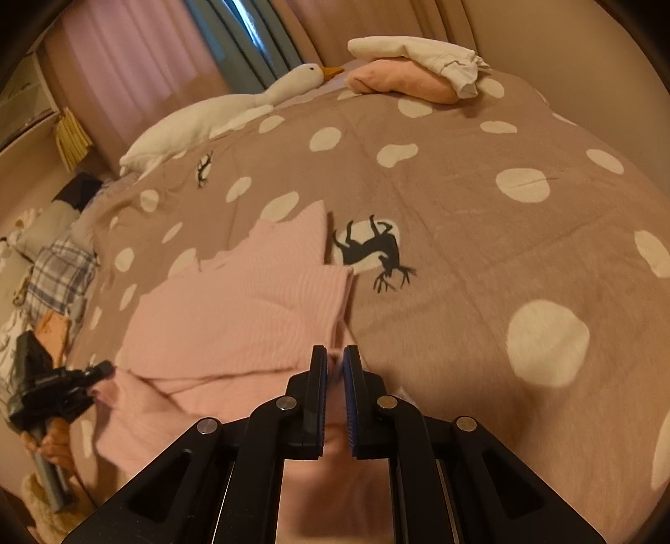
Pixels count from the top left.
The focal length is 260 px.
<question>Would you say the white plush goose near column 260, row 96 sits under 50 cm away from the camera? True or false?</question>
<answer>False</answer>
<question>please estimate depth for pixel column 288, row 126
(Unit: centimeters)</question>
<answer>48.1</answer>
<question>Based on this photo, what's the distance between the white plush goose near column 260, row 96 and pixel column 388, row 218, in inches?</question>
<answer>32.5</answer>
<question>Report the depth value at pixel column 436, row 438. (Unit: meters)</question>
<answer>0.064</answer>
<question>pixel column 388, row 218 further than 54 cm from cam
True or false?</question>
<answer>False</answer>
